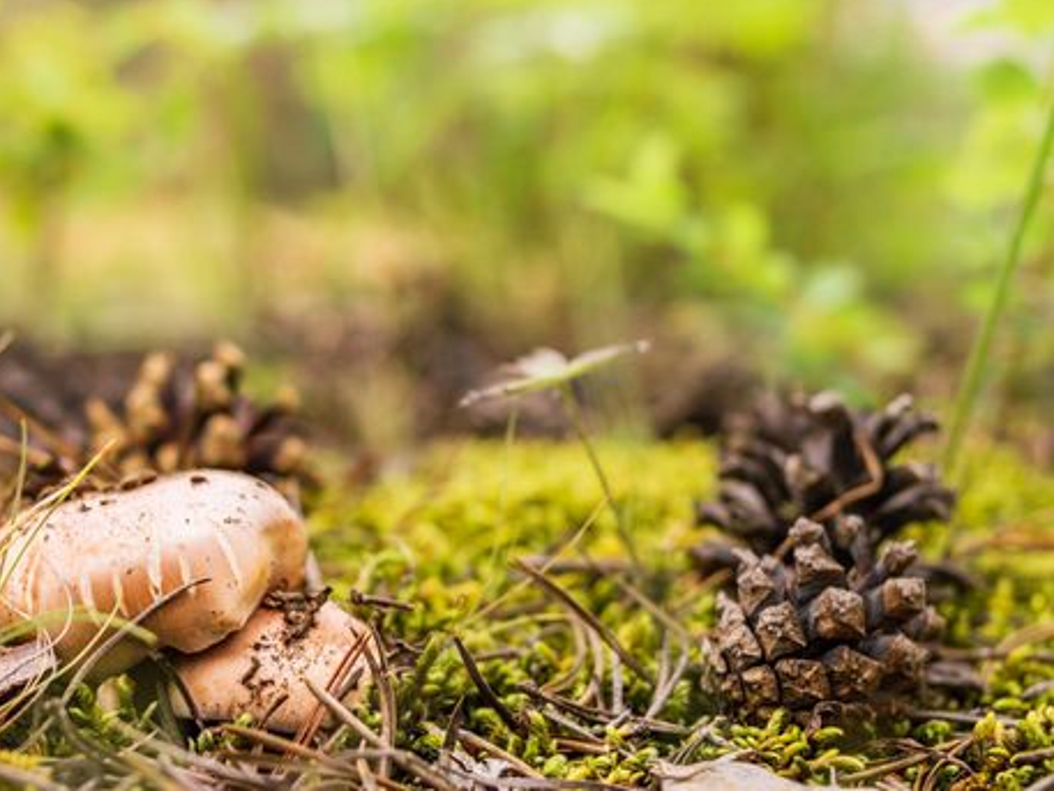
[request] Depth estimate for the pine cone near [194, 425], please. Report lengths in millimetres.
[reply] About 405mm.
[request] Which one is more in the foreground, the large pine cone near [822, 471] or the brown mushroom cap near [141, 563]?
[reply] The brown mushroom cap.
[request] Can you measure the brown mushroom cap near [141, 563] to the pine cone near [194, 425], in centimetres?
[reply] About 11.0cm.
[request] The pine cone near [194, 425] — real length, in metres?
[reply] About 0.048m.
